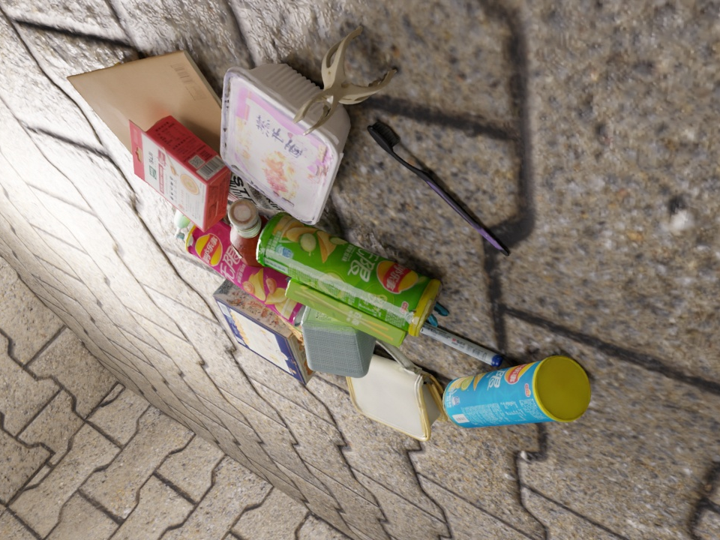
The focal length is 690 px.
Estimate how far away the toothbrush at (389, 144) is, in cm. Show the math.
Edge pixels: (372, 124), (502, 253)
Physical size across the view ≈ 17.7 cm
Size in pixels = √((502 − 372)² + (253 − 124)²) = 183 px
Depth = focal length × physical size / size in pixels = 690 × 17.7 / 183 = 66.7 cm
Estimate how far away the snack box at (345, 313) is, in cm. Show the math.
Edge pixels: (287, 286), (403, 340)
Physical size across the view ≈ 16.1 cm
Size in pixels = √((403 − 287)² + (340 − 286)²) = 128 px
Depth = focal length × physical size / size in pixels = 690 × 16.1 / 128 = 86.8 cm
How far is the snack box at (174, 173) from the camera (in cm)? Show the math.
Edge pixels: (129, 124), (226, 206)
Physical size across the view ≈ 15.7 cm
Size in pixels = √((226 − 129)² + (206 − 124)²) = 127 px
Depth = focal length × physical size / size in pixels = 690 × 15.7 / 127 = 85.3 cm
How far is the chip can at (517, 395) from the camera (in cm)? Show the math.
Edge pixels: (442, 396), (590, 388)
Physical size across the view ≈ 18.0 cm
Size in pixels = √((590 − 442)² + (396 − 388)²) = 148 px
Depth = focal length × physical size / size in pixels = 690 × 18.0 / 148 = 83.9 cm
